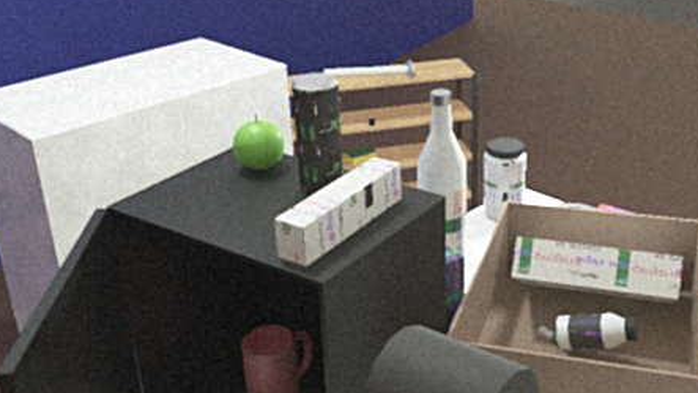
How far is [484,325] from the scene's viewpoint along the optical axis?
1.328 metres

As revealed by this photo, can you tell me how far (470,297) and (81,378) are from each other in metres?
0.508

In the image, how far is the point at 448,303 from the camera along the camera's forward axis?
1.185m

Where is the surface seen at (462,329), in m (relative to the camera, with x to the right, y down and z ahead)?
(0.148, 0.173, 1.174)

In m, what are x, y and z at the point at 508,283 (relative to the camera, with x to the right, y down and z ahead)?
(0.253, 0.138, 1.432)

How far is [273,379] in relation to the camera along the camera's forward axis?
44.58 inches

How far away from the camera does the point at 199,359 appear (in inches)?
49.25

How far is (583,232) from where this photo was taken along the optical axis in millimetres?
1408

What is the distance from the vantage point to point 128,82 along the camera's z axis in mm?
2512

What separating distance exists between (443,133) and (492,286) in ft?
0.801

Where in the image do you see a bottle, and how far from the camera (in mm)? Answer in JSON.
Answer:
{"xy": [594, 332], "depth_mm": 1199}

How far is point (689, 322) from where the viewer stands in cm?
130.5

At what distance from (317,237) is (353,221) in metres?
0.064

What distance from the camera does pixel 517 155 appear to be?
5.160 feet
